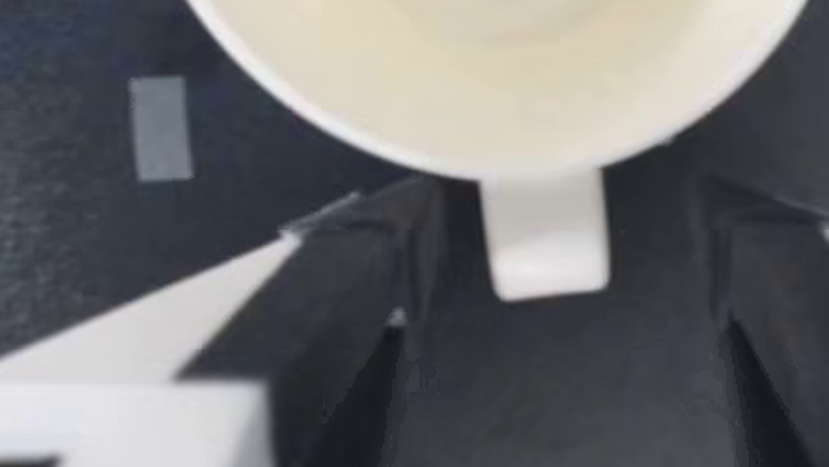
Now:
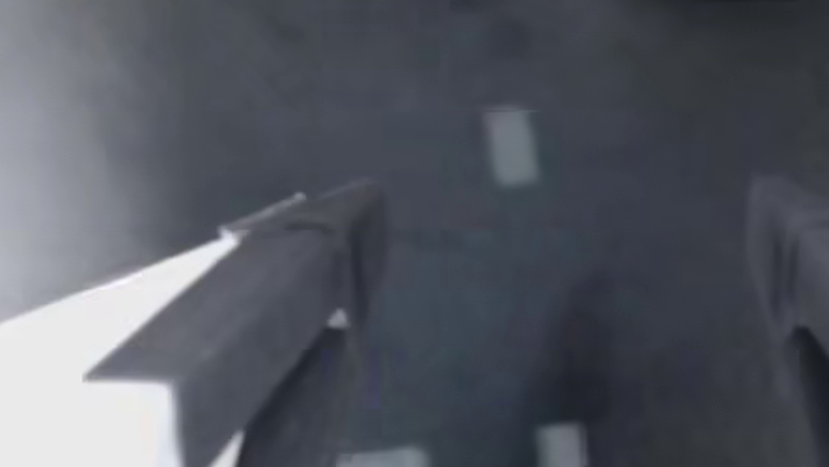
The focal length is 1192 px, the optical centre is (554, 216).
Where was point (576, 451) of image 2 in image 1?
[179, 114]
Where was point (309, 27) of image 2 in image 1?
out of view
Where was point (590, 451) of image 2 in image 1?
[199, 115]
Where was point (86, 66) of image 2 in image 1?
out of view
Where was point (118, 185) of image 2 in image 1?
out of view
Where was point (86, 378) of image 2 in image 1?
on the gripper
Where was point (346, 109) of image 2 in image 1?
out of view
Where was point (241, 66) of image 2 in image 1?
out of view
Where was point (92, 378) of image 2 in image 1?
on the gripper
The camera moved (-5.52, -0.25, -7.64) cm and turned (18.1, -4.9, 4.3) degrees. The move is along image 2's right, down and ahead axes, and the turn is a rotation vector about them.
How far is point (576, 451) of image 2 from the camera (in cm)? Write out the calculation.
In image 1: (179, 114)
Lens distortion: small
Corrected for the turn = (179, 114) rotated by (-18.1, 4.9, -4.3) degrees = (288, 519)
Shift in x = 288 − 576 = -288 px
Pixels from centre = 288 − 554 = -266 px
Depth = (focal length × move right − pixels from centre × move ahead) / shift = (1192 × (-5.52) − (-266) × (-7.64)) / (-288) = (-6579.84 − 2032.24) / (-288) = -8612.08 / (-288) = 29.9 cm
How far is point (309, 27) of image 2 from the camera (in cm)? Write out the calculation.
In image 1: out of view, so can't triangulate
Depth ≈ 31.2 cm
